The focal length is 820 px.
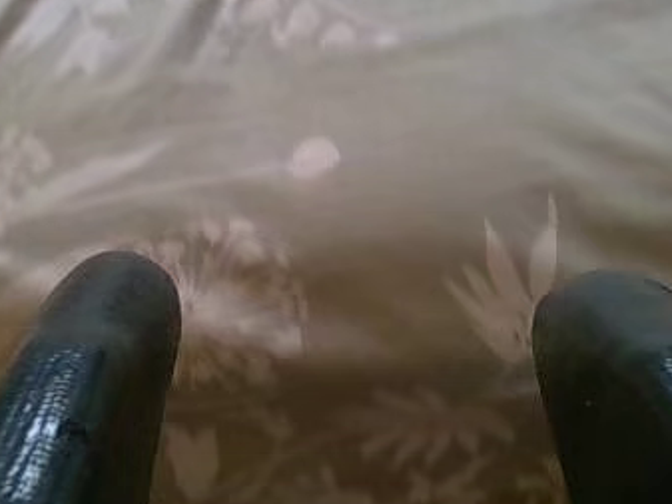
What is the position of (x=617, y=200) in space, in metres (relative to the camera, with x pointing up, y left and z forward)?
(0.020, -0.105, 0.311)

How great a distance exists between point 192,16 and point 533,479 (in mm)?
290

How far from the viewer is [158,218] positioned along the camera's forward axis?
0.34m

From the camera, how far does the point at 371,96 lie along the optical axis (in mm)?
346

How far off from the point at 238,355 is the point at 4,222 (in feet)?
0.40

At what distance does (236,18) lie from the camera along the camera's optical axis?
37.9cm

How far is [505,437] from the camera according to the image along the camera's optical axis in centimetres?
38.3

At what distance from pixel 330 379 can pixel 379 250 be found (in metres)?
0.06

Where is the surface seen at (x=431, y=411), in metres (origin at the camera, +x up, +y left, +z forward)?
(-0.071, -0.041, 0.359)

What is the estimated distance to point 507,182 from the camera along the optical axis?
31.9 cm

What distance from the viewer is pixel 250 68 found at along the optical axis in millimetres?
364

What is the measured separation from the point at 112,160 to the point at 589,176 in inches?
7.88

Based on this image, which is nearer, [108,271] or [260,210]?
[108,271]

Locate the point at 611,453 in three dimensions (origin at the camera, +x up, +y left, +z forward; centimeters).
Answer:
(-2.0, -2.7, 8.1)

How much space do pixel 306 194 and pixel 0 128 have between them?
6.10 inches

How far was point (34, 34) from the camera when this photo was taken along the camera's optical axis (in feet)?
1.30

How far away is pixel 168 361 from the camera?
9.7 cm

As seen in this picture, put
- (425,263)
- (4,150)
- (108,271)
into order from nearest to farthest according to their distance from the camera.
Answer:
(108,271) → (425,263) → (4,150)

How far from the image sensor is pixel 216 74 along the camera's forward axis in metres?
0.36

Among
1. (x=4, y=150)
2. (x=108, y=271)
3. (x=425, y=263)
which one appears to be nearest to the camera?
(x=108, y=271)

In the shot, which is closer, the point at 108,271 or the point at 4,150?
the point at 108,271

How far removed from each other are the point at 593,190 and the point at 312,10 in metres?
0.15

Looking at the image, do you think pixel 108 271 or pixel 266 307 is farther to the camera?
pixel 266 307
